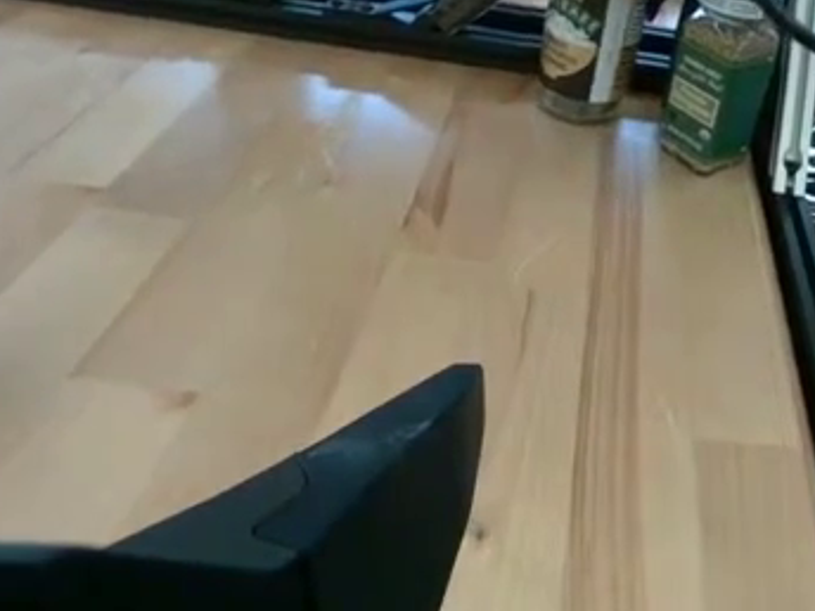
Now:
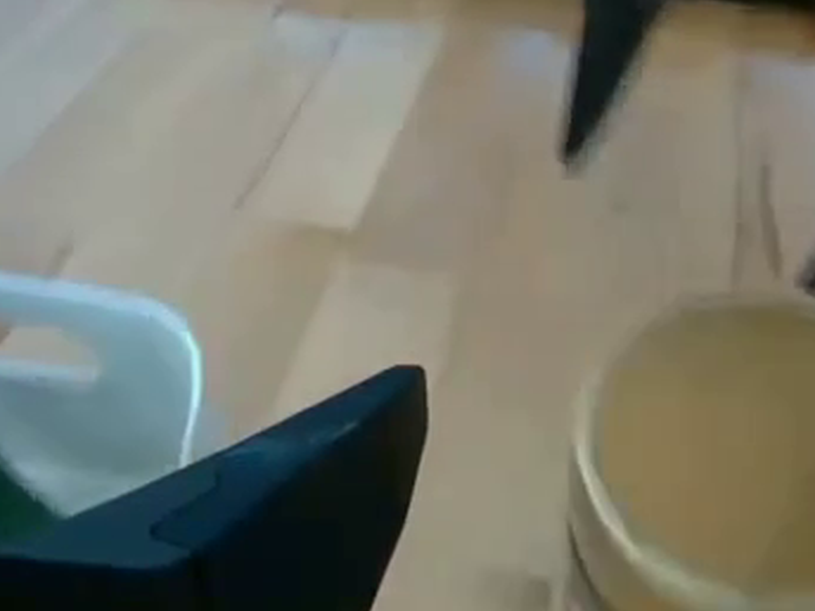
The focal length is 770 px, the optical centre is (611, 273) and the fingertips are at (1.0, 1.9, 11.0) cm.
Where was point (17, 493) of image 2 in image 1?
out of view
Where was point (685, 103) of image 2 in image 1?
[404, 121]
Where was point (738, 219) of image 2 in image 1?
[418, 192]
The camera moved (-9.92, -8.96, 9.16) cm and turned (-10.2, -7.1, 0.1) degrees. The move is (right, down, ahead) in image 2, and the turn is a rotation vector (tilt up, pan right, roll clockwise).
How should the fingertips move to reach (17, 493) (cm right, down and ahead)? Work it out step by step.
Same point in image 1: out of view, so can't triangulate
Depth ≈ 16.5 cm
Right of the camera ≈ -12.9 cm
Down from the camera ≈ 4.8 cm
Offset = (right, down, depth) - fingertips = (-12.9, 4.8, 16.5) - (1.0, 1.9, 11.0) = (-13.9, 2.9, 5.5) cm
Would the fingertips close on that exact spot? no
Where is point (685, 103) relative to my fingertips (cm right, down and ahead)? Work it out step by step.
Same point in image 1: (404, 121)
Lens distortion: small
Without the rotation = (404, 121) rotated by (10.2, 7.1, -0.1) degrees = (495, -22)
Disparity in x = 495 - 685 = -190 px
Pixels from centre = 495 - 611 = -116 px
Depth = (focal length × move right - pixels from centre × move ahead) / disparity = (770 × (-9.92) - (-116) × 9.16) / (-190) = (-7638.4 - (-1062.56)) / (-190) = -6575.84 / (-190) = 34.6 cm
Right of the camera = (x - centre x) × depth / focal length = (685 - 611) × 34.6 / 770 = 3.3 cm
Down from the camera = (y - centre y) × depth / focal length = (103 - 273) × 34.6 / 770 = -7.6 cm
Offset = (right, down, depth) - fingertips = (3.3, -7.6, 34.6) - (1.0, 1.9, 11.0) = (2.3, -9.5, 23.6) cm
Would the fingertips close on that exact spot? no
